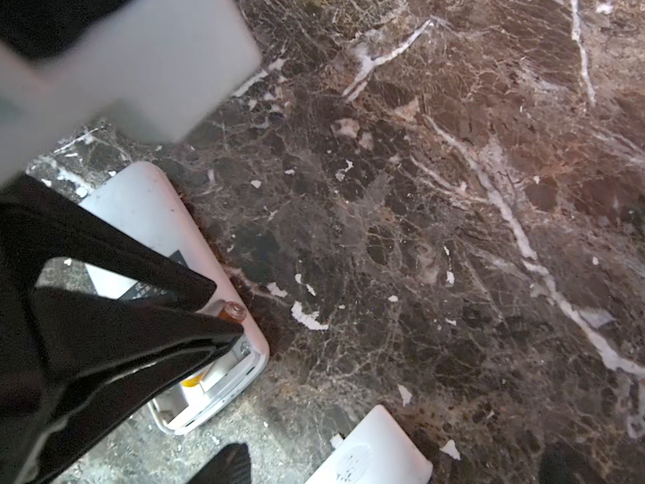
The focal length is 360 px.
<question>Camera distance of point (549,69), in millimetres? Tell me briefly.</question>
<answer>From the viewpoint of this photo, point (549,69) is 182 millimetres away.</answer>
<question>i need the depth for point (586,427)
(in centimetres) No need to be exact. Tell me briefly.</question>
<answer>From the lens, point (586,427) is about 13 centimetres away.</answer>
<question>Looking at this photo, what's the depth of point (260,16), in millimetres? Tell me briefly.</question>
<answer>In camera coordinates, point (260,16) has a depth of 259 millimetres.</answer>
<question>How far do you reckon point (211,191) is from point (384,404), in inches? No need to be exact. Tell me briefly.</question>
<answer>Going straight from point (211,191) to point (384,404) covers 6 inches.</answer>
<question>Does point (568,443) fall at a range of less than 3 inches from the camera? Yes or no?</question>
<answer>no</answer>
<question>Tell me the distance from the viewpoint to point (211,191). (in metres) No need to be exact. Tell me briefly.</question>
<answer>From the viewpoint of this photo, point (211,191) is 0.22 metres away.</answer>
